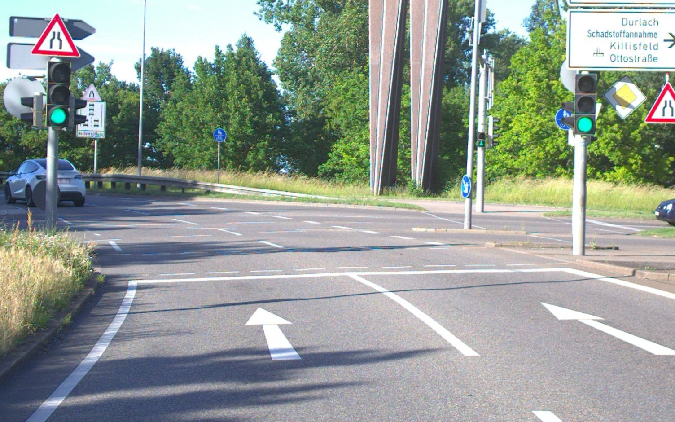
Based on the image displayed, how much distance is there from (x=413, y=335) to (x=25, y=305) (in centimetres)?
364

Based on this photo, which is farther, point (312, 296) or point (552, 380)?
point (312, 296)

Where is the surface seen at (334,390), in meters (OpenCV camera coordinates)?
(-0.02, 1.29, 11.13)

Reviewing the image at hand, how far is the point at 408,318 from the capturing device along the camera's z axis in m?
16.4

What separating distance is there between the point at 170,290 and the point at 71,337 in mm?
5953

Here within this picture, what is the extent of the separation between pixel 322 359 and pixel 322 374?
98cm

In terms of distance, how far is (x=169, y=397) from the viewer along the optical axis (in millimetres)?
10888

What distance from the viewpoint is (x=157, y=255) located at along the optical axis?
28361mm

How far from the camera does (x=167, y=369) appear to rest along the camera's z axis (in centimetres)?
1244

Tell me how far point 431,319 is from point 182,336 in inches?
109

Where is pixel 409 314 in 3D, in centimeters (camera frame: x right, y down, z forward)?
(79, 111, 1669)

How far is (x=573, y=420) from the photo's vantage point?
9.70 m

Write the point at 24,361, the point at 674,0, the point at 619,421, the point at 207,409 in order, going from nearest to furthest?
the point at 619,421
the point at 207,409
the point at 24,361
the point at 674,0

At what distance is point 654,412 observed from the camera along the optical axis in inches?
399

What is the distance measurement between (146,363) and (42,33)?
1479 centimetres

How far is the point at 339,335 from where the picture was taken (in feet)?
48.5

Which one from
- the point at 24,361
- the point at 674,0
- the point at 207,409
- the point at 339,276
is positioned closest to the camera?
the point at 207,409

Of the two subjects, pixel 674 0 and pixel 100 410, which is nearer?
pixel 100 410

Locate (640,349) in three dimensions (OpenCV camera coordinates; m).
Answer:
(2.70, 1.22, 13.68)

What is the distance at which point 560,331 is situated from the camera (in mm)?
15159

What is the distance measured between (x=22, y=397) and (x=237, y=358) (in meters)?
2.54

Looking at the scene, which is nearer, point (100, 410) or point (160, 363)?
point (100, 410)

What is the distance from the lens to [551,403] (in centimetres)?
1044
